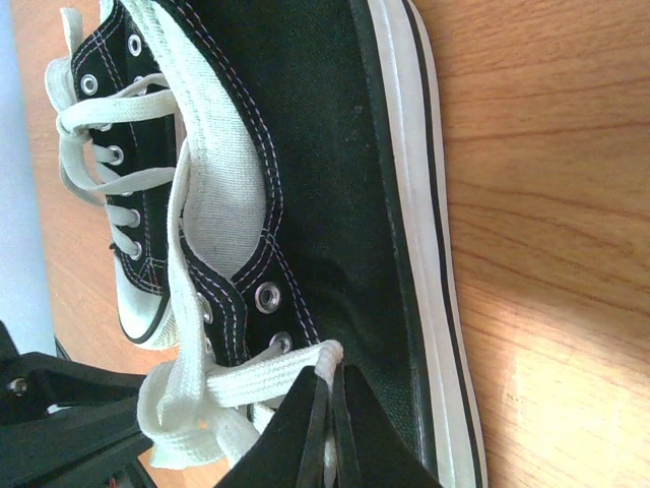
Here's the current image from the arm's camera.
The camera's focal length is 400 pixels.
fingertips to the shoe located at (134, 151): 16.6 cm
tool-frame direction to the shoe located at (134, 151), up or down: Up
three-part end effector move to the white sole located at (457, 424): Right 3.6 cm, then down 2.2 cm, then forward 0.7 cm
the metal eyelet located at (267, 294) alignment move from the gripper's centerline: Left 2.0 cm, then up 0.3 cm
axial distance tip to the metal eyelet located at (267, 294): 3.5 cm
